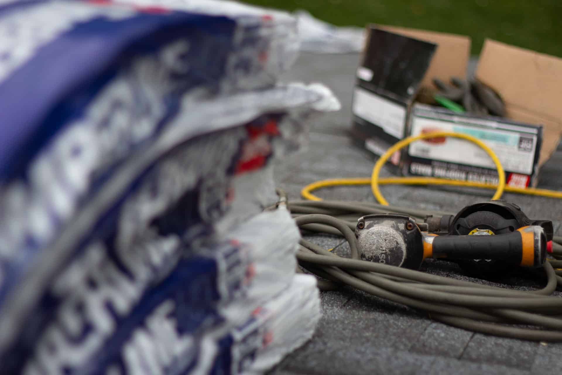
The physical length of the power tool at column 458, row 237 comes to roughly 0.9 ft.
The true length of the black tool handle at column 495, row 247, not its pixel size, is 0.5 ft.
The span of the white label sticker at column 471, row 152 along its longest direction is 0.7 ft.
The vector from the power tool at column 458, row 237 to the black product box at column 387, row 89 has a length of 2.0 ft.
